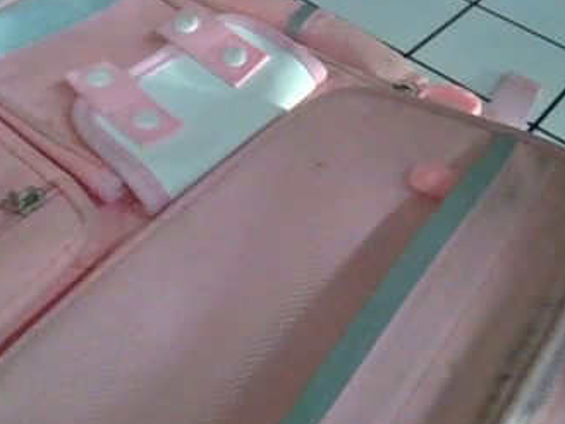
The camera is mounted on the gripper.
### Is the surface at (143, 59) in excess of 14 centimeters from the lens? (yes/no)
yes

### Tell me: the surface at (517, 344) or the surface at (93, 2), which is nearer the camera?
the surface at (517, 344)

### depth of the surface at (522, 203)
24.1 centimeters

